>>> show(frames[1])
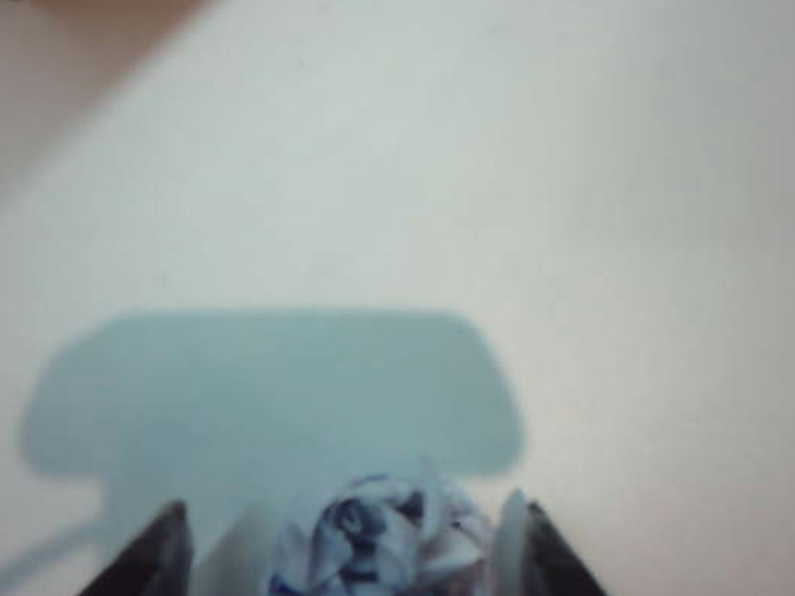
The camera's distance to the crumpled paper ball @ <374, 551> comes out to 3.6 in.
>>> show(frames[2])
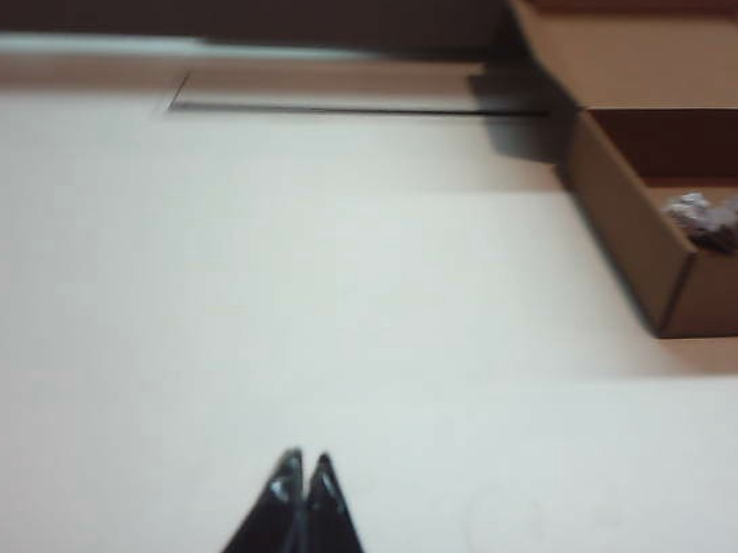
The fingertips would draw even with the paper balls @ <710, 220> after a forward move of 12.5 in.
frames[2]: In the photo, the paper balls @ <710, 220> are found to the right of the gripper.
